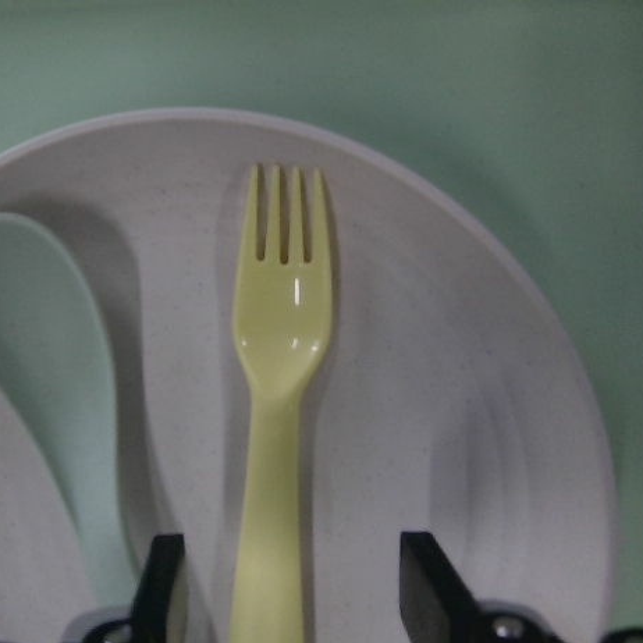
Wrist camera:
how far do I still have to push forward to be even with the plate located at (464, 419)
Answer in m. About 0.011 m.
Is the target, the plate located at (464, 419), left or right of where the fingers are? Right.
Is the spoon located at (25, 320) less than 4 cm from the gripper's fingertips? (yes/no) No.
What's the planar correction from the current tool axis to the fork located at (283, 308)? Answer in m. Left: 0.002 m; up: 0.064 m.
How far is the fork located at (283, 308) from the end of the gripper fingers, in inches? About 2.6 in.
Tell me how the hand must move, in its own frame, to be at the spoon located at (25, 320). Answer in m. Left: 0.069 m; up: 0.061 m; forward: 0.015 m.
